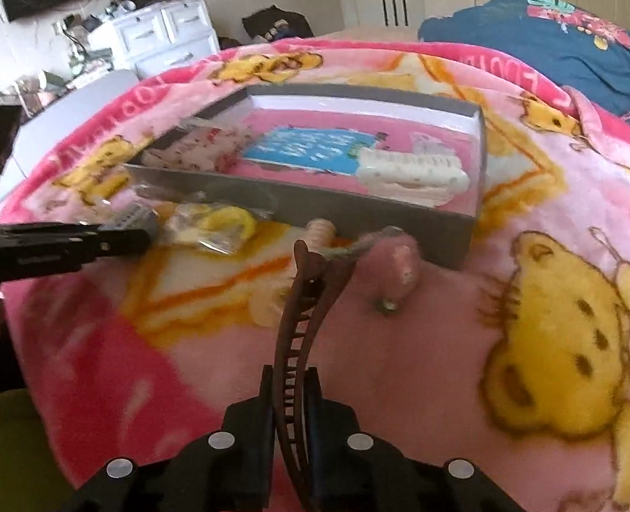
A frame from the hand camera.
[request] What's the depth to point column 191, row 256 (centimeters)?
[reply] Maybe 22.0 centimeters.
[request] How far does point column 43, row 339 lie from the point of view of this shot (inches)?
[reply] Maybe 7.0 inches.
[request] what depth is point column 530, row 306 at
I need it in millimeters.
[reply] Roughly 162 millimeters from the viewpoint.
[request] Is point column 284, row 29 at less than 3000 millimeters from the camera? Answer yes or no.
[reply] Yes.
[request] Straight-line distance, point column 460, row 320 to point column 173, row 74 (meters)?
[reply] Around 0.691 meters, point to point.
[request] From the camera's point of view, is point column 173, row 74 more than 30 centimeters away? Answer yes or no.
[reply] Yes.
